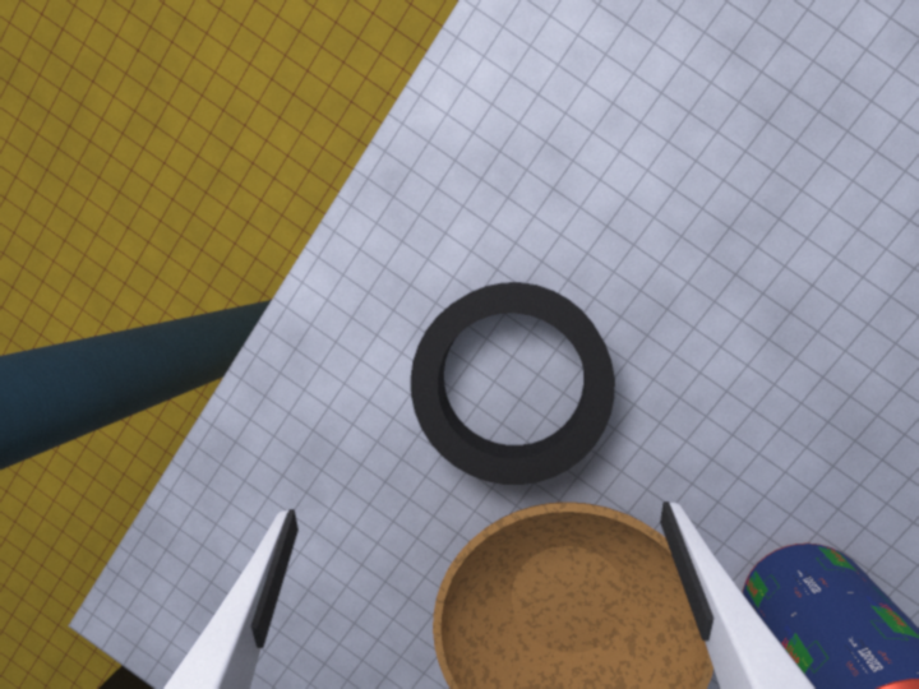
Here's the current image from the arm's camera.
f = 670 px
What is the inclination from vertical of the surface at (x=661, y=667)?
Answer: Roughly 46 deg
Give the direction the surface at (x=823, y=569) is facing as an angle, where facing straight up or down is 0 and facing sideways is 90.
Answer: Roughly 90 deg
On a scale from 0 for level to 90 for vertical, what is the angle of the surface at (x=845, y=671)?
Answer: Roughly 90 deg
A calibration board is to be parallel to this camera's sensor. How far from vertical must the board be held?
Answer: Roughly 79 deg
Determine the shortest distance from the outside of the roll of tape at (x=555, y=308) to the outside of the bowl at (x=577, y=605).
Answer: Roughly 1.2 cm
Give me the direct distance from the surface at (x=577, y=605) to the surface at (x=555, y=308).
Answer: Roughly 17.2 cm
